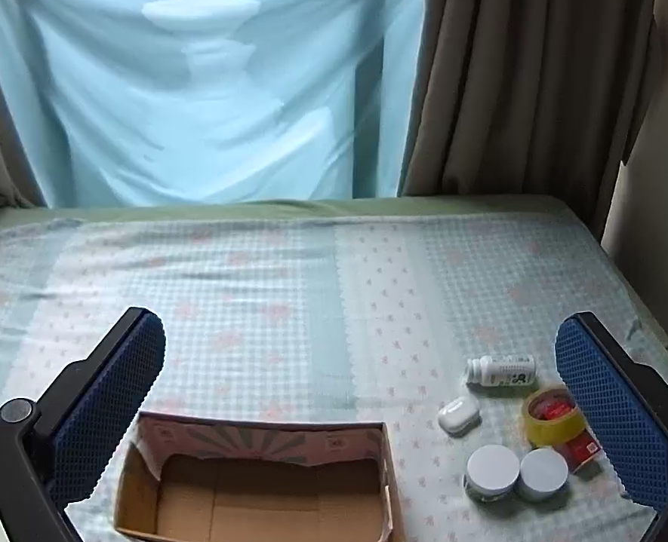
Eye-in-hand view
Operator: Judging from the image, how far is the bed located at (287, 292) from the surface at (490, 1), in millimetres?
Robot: 721
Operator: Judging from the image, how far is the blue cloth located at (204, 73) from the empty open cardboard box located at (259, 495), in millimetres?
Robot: 950
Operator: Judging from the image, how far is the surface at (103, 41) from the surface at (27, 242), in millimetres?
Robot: 555
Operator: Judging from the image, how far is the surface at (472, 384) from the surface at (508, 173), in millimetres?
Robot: 589
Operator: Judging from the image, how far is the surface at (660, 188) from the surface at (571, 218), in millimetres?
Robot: 250
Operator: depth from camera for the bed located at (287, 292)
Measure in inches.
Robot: 35.8
